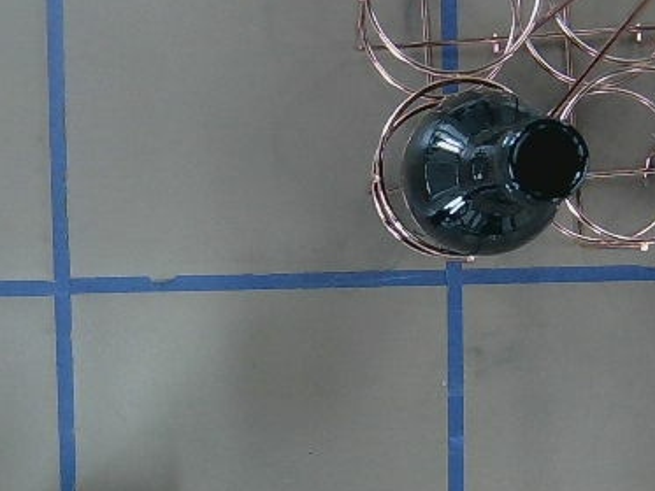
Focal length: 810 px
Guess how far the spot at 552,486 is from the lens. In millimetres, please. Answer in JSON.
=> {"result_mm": 501}
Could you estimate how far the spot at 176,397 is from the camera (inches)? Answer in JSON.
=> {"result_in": 20.0}
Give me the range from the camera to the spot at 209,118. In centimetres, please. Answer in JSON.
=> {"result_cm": 50.9}
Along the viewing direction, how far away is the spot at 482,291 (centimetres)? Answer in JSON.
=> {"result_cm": 50.4}
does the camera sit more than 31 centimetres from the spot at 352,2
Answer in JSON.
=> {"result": true}
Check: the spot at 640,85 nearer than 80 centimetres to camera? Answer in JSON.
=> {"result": true}
